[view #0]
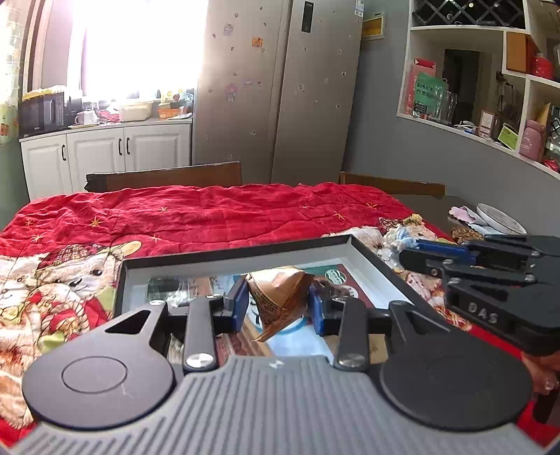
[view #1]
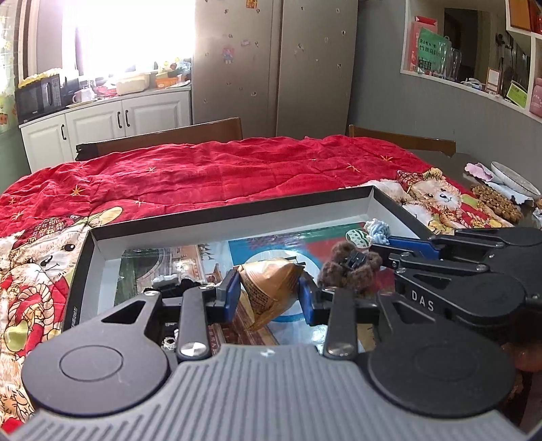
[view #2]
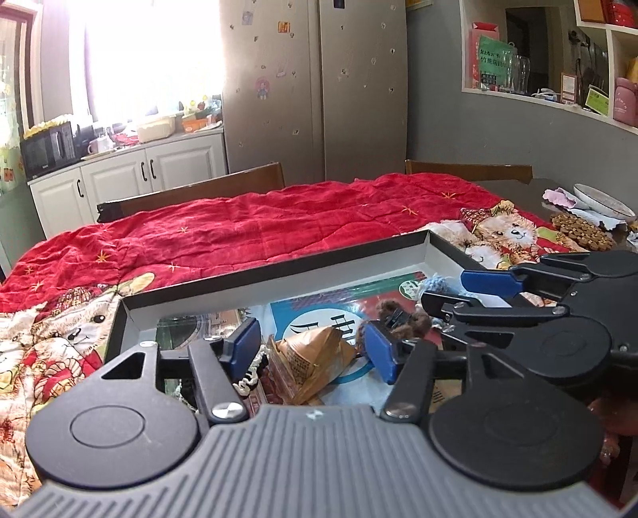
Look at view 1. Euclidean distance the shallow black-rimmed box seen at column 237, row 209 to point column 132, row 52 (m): 2.032
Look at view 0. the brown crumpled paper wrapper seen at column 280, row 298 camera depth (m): 0.133
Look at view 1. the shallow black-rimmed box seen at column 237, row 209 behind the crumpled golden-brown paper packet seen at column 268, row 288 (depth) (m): 0.108
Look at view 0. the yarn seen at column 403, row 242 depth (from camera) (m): 0.199
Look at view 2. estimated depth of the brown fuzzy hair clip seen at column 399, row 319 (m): 0.200
